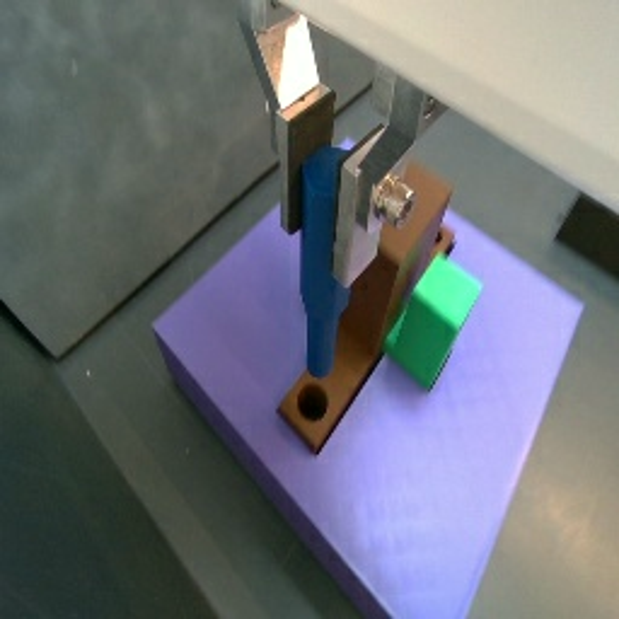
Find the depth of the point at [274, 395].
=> About 24.5cm
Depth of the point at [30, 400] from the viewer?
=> About 23.5cm
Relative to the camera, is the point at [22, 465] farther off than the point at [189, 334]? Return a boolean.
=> False
